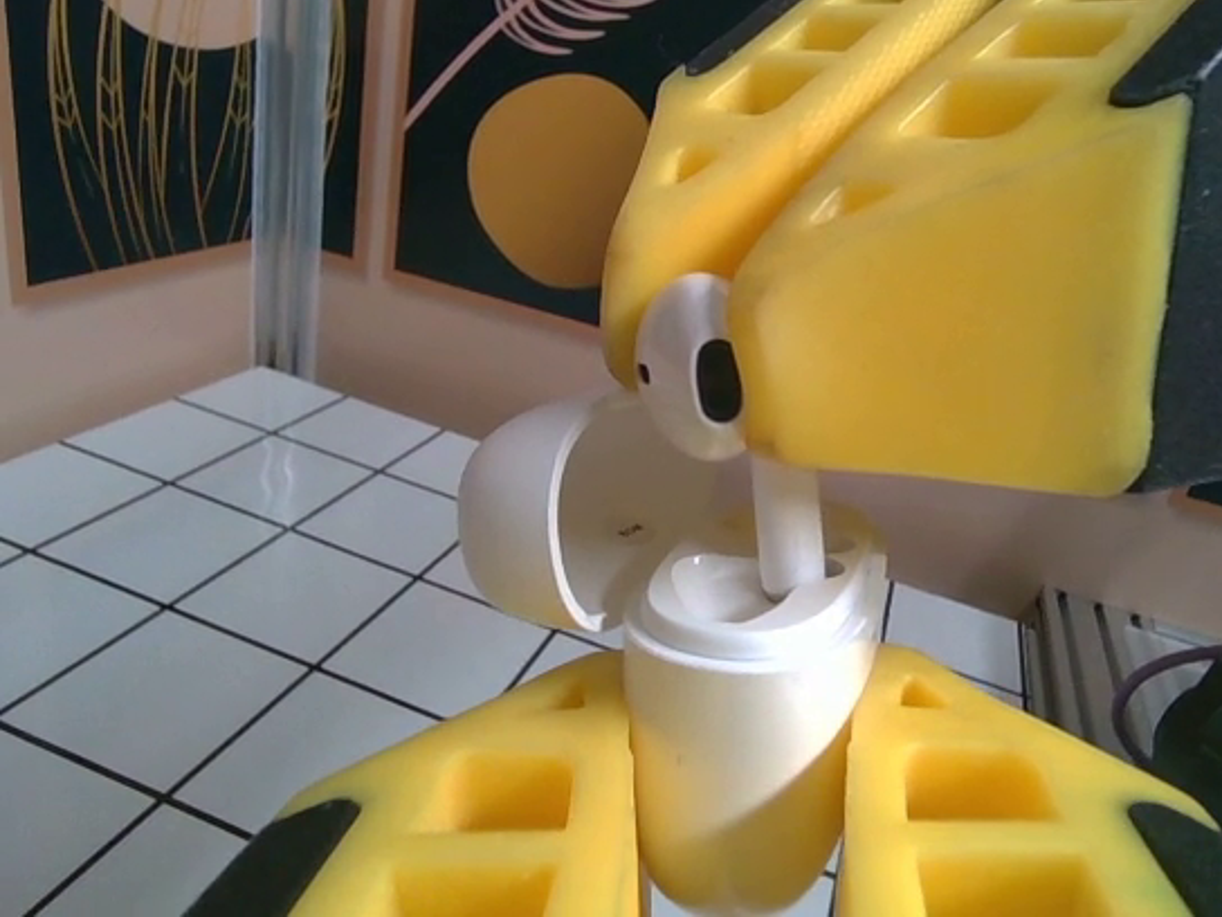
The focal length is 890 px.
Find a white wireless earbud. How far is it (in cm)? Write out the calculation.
Pixel: (690, 389)
Opposite edges: (676, 281), (698, 457)
Apparent size = sqrt((698 - 676)^2 + (457 - 281)^2) = 177 px
Actual size ≈ 1.4 cm
Distance from the camera = focal length * actual size / apparent size = 890 * 1.4 / 177 = 7.0 cm
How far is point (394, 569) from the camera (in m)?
0.584
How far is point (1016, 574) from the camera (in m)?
0.744
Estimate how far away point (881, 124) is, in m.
0.078
